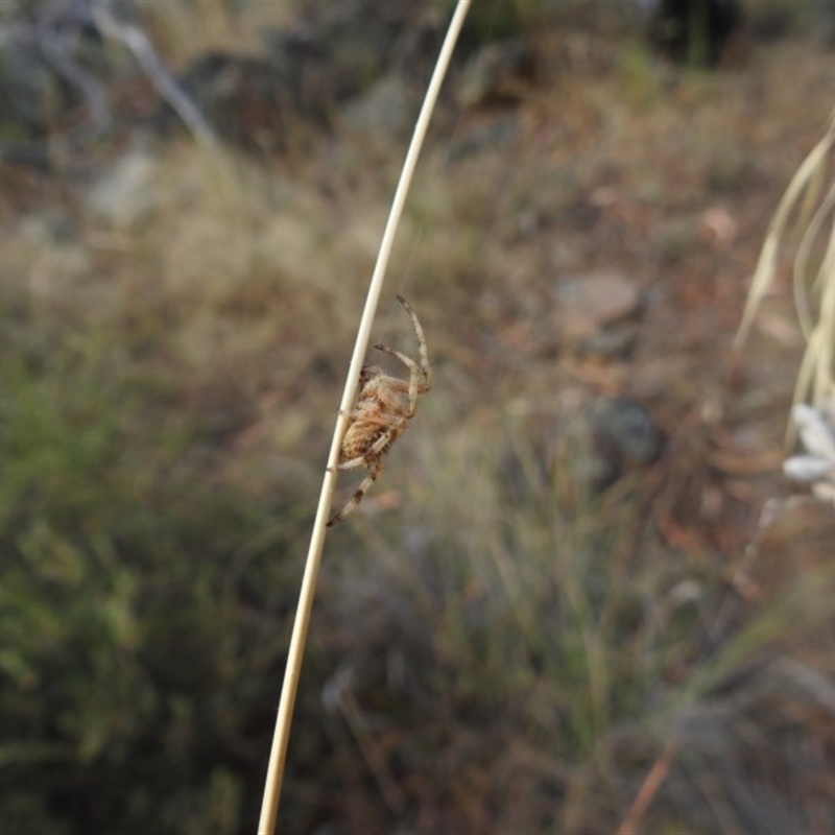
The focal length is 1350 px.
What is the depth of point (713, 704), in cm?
128.0
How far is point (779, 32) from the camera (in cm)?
283.3
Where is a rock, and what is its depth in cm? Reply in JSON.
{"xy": [594, 305], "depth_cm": 208.9}
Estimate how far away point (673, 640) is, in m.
1.35
